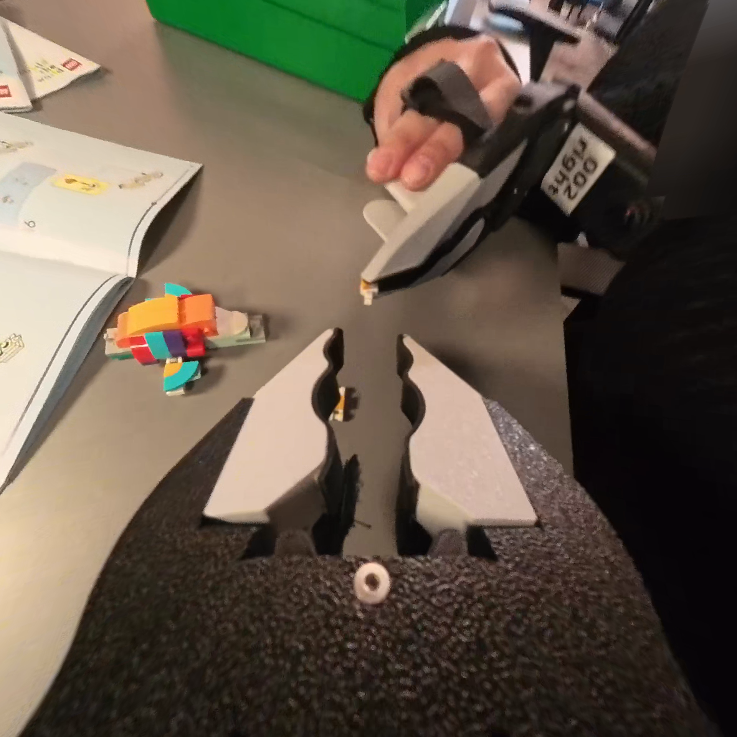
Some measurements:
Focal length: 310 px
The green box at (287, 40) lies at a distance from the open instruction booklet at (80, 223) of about 11.2in.
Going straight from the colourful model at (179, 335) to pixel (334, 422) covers 3.6in.
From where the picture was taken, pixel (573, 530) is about 2.4in away.
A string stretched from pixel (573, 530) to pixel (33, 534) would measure 7.8in.
